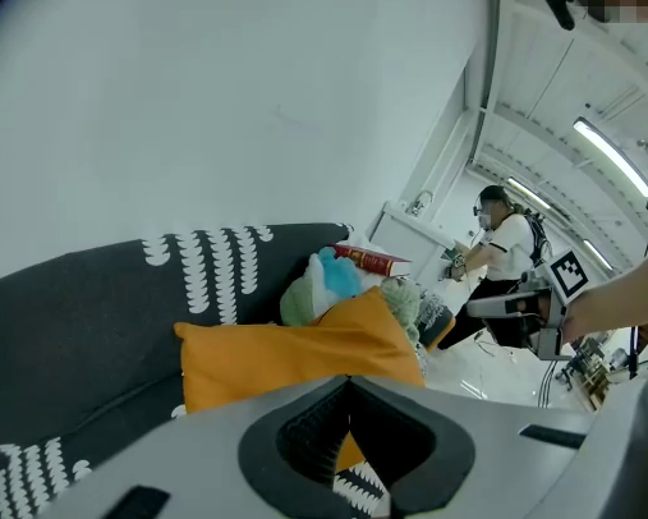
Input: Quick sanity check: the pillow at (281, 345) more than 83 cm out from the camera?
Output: No
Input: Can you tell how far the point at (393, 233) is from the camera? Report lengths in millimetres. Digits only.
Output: 1230
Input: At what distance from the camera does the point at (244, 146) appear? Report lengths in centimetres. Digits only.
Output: 38.9
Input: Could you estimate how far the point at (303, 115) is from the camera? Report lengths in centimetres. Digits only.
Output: 44.8
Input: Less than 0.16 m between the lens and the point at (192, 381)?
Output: No
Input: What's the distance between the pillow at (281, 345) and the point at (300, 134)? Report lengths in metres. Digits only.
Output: 0.515
